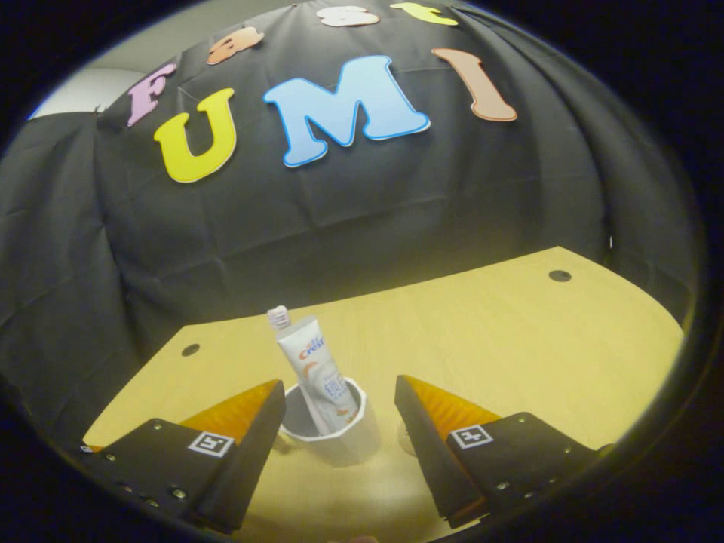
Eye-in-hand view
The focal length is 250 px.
How far off is the spot at pixel (x=529, y=300) from whoever took this picture?
Answer: ~33.8 centimetres
In this picture, how far from the camera is the spot at pixel (x=194, y=173)?
Answer: ~49.4 centimetres
Can you measure the spot at pixel (x=145, y=413) to the spot at pixel (x=180, y=301)?
Answer: ~48.3 centimetres
Quick one: depth of the spot at pixel (x=390, y=446)?
Answer: ~16.2 centimetres
What is the depth separation between the spot at pixel (x=518, y=199) and the spot at pixel (x=180, y=301), the farther of the two?
Answer: ~9.7 centimetres
Estimate depth: the spot at pixel (x=145, y=413).
Answer: ~19.5 centimetres
